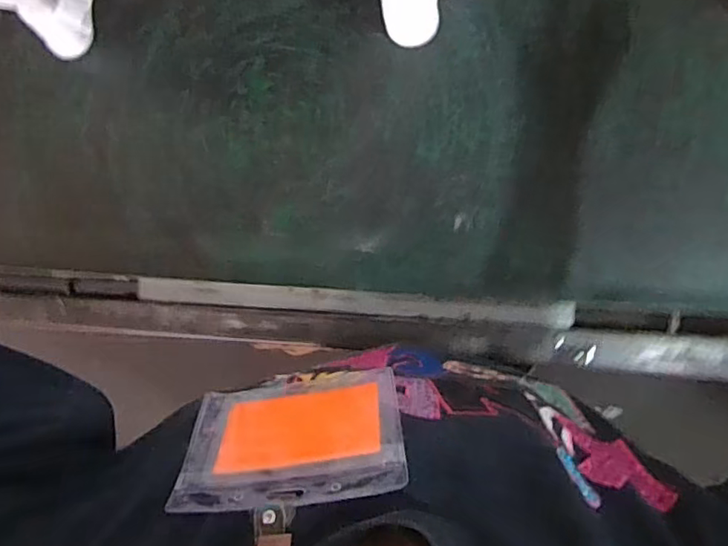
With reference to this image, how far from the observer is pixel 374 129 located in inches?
30.78

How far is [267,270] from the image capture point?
80.1 centimetres

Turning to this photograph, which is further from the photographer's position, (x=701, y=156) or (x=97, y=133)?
(x=97, y=133)

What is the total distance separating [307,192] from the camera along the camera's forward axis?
795 millimetres

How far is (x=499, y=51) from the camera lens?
77.3 centimetres

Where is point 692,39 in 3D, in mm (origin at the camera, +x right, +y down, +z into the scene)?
(412, -294, 746)

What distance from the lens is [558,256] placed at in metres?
0.76

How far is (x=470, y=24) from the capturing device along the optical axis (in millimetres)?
777

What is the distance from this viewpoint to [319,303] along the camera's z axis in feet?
2.58

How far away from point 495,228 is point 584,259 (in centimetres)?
11.9

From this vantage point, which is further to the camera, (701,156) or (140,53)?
(140,53)

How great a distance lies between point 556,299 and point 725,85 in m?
0.33

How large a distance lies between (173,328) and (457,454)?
1.993ft

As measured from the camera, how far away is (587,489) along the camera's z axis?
278mm

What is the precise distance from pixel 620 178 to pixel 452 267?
0.24 metres

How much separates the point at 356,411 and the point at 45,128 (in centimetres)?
78.1

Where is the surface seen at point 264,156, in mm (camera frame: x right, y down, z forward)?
(-140, -164, 798)

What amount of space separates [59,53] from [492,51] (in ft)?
2.04

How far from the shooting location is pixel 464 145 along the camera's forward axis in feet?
2.52

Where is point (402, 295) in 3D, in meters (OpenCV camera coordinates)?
(0.051, 0.030, 0.777)
